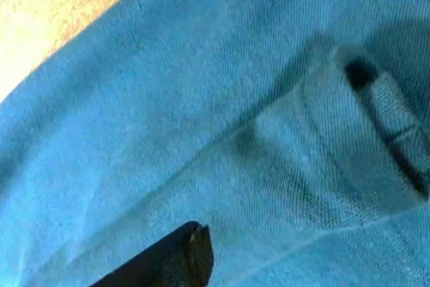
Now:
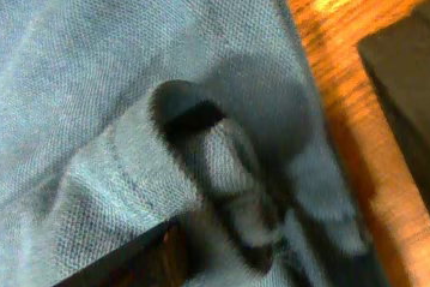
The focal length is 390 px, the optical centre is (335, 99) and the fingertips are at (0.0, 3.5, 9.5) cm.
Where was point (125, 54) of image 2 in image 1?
[293, 27]
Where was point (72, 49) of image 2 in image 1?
[255, 26]
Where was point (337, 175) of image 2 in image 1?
out of view
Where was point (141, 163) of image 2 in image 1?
[326, 109]
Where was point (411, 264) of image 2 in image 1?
out of view
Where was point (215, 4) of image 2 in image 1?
out of view
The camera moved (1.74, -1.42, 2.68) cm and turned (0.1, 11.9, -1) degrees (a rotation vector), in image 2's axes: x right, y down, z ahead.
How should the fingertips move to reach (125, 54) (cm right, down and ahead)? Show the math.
In image 1: (293, 27)
Lens distortion: small
Without the rotation = (293, 27) rotated by (-0.1, -11.9, 1) degrees = (209, 23)
Parallax in x = 209 - 125 = 84 px
Pixels from centre = 209 - 335 = -126 px
Depth = (focal length * move right - pixels from centre * move ahead) / parallax = (390 * 1.74 - (-126) * 2.68) / 84 = (678.6 - (-337.68)) / 84 = 1016.28 / 84 = 12.1 cm
Right of the camera = (x - centre x) * depth / focal length = (125 - 335) * 12.1 / 390 = -6.5 cm
Down from the camera = (y - centre y) * depth / focal length = (54 - 99) * 12.1 / 390 = -1.4 cm
Offset = (right, down, depth) - fingertips = (-6.5, -1.4, 12.1) - (0.0, 3.5, 9.5) = (-6.5, -4.9, 2.6) cm
Between the fingers? no
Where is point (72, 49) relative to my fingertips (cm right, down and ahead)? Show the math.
In image 1: (255, 26)
Lens distortion: small
Without the rotation = (255, 26) rotated by (-0.1, -11.9, 1) degrees = (167, 20)
Parallax in x = 167 - 72 = 95 px
Pixels from centre = 167 - 335 = -168 px
Depth = (focal length * move right - pixels from centre * move ahead) / parallax = (390 * 1.74 - (-168) * 2.68) / 95 = (678.6 - (-450.24)) / 95 = 1128.84 / 95 = 11.9 cm
Right of the camera = (x - centre x) * depth / focal length = (72 - 335) * 11.9 / 390 = -8.0 cm
Down from the camera = (y - centre y) * depth / focal length = (49 - 99) * 11.9 / 390 = -1.5 cm
Offset = (right, down, depth) - fingertips = (-8.0, -1.5, 11.9) - (0.0, 3.5, 9.5) = (-8.0, -5.0, 2.4) cm
Between the fingers? no
